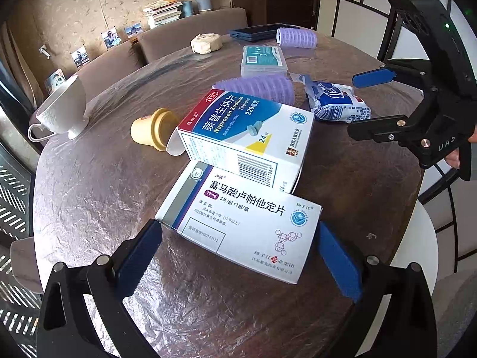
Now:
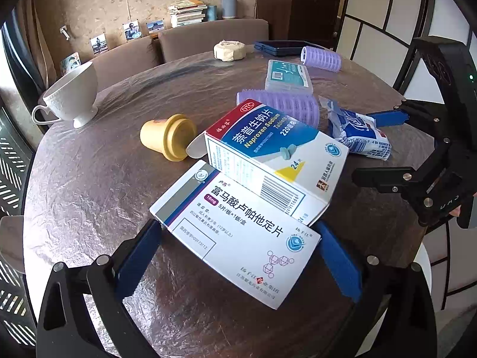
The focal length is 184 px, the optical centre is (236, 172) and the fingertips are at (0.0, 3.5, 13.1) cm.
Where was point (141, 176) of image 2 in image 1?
[136, 169]
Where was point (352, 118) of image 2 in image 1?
[327, 88]
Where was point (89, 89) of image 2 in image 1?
[78, 101]
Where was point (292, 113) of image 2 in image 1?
[267, 93]
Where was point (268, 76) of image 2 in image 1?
[243, 61]
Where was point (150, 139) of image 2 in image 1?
[139, 135]
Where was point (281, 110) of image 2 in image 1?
[254, 91]
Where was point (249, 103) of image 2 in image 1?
[213, 93]
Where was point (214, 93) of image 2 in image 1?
[194, 85]
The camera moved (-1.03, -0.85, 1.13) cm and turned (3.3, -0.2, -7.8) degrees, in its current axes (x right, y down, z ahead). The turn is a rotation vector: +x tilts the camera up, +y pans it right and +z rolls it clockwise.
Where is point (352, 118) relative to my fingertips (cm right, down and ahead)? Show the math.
Match in image 1: (327, 88)
Lens distortion: too large to triangulate
Depth ~ 13.4 cm
Right of the camera ~ 10.2 cm
Down from the camera ~ -4.7 cm
Offset = (right, down, depth) - fingertips = (10.2, -4.7, 13.4) - (0.0, 3.5, 13.1) = (10.2, -8.2, 0.3) cm
Between the fingers? no
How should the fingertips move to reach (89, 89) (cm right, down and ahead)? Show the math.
Match in image 1: (78, 101)
Lens distortion: too large to triangulate
Depth ~ 15.0 cm
Right of the camera ~ -17.5 cm
Down from the camera ~ -9.8 cm
Offset = (right, down, depth) - fingertips = (-17.5, -9.8, 15.0) - (0.0, 3.5, 13.1) = (-17.5, -13.3, 1.9) cm
Between the fingers? no
